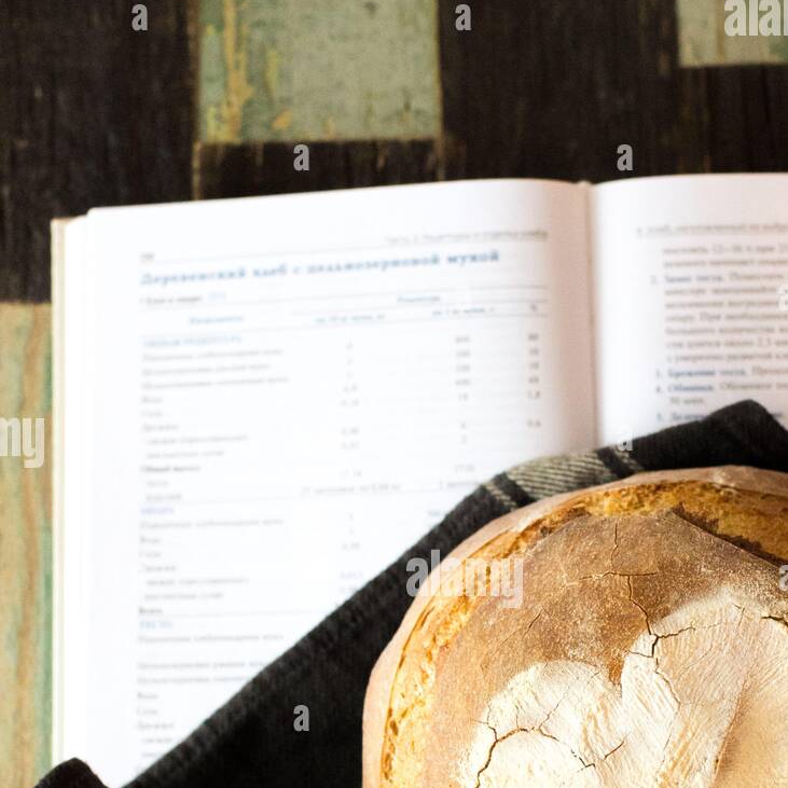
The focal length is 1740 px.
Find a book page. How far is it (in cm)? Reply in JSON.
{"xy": [292, 420], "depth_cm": 66.3}
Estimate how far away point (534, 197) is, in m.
0.654
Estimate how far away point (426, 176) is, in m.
0.678
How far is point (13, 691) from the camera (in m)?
0.675
